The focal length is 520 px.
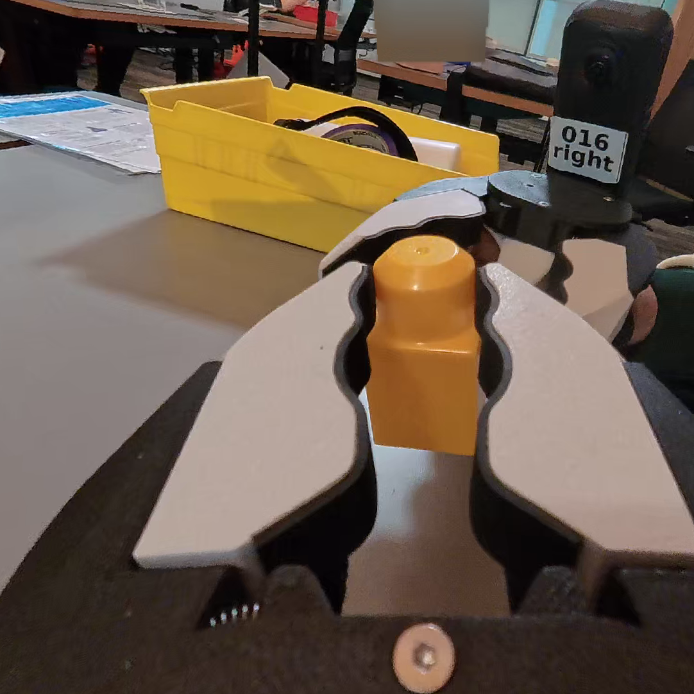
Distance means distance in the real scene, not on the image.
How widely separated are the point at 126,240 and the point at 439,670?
0.441 m

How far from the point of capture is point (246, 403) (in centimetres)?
9.0

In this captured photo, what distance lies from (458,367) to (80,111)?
771 millimetres

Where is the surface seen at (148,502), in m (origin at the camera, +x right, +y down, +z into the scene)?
(-0.025, 0.020, 0.076)

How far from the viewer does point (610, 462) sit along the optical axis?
70mm

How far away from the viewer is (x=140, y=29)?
2.402m

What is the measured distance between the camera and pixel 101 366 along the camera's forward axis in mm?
309

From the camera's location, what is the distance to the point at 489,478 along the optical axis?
71mm

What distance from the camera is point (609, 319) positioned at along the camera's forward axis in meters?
0.162

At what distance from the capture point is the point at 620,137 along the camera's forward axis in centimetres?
21.8

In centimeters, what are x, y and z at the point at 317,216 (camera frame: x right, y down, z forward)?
(-2.0, -11.2, 44.3)

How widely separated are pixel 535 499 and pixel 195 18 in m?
2.941

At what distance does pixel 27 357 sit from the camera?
12.16 inches

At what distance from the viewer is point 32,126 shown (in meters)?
0.636

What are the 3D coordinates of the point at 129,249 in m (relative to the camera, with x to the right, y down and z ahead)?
(-0.159, -0.077, 0.425)
